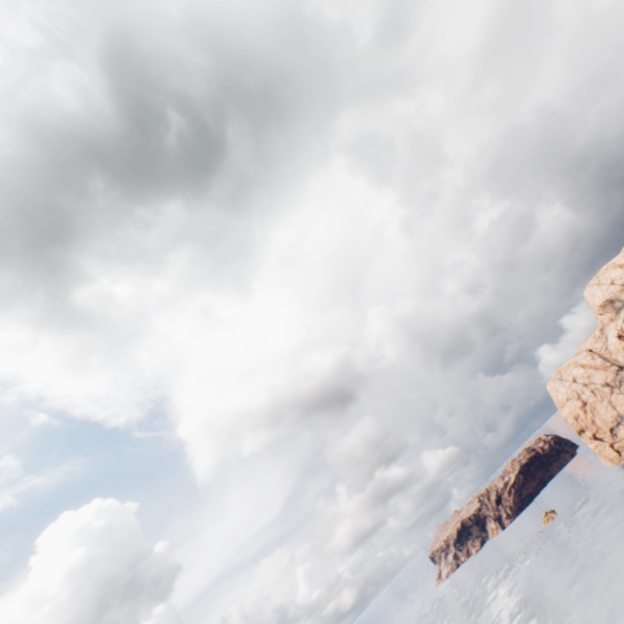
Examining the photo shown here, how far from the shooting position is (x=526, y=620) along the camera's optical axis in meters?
69.7

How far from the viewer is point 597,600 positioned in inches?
2219

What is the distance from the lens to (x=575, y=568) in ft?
230

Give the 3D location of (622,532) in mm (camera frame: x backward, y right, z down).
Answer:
(-66188, 65877, 46848)

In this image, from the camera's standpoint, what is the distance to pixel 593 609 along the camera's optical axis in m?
55.2

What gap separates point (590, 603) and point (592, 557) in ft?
49.5

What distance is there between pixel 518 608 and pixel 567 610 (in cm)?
2193

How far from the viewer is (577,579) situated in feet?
217

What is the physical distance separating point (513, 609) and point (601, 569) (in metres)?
29.2

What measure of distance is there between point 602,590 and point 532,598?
82.3ft

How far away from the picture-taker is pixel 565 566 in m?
74.3

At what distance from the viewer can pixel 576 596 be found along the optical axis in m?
62.0

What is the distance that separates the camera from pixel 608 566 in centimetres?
6103

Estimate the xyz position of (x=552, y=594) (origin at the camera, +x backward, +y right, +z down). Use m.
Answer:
(-69.56, 53.58, 62.93)

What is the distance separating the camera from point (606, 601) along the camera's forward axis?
2135 inches

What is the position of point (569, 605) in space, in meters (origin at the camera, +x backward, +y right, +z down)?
(-61.38, 50.73, 57.83)
